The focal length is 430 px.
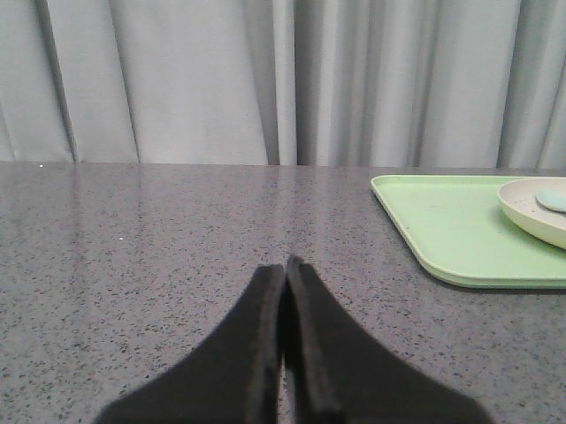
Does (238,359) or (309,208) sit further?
(309,208)

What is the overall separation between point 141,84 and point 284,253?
0.39 m

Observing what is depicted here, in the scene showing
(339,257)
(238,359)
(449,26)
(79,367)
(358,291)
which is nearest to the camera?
(238,359)

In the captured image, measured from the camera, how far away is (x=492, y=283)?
0.31 m

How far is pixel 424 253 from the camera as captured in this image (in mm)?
373

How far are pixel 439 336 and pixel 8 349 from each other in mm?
258

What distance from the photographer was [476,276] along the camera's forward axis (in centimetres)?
31.4

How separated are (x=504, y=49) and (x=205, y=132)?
44.3 centimetres

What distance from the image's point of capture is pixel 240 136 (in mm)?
652

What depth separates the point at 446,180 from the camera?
56.5 cm

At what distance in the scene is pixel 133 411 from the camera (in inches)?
2.26

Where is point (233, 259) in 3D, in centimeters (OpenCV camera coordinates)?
(-4.2, 5.6, 36.6)

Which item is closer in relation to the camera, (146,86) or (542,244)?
(542,244)

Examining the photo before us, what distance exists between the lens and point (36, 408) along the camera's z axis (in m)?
0.21

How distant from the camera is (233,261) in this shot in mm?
362

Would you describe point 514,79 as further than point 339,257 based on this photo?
Yes

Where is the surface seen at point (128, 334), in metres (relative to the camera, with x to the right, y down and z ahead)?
(-0.096, 0.088, 0.269)

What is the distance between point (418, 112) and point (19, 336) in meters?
0.60

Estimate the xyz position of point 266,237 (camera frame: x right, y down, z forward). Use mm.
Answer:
(-16, 42, 409)

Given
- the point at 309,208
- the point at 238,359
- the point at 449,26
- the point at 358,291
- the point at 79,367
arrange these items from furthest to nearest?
the point at 449,26 > the point at 309,208 > the point at 358,291 > the point at 79,367 > the point at 238,359

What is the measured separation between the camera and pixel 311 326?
3.30 inches

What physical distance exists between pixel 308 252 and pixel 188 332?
5.51 inches

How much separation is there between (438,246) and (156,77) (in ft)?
1.48
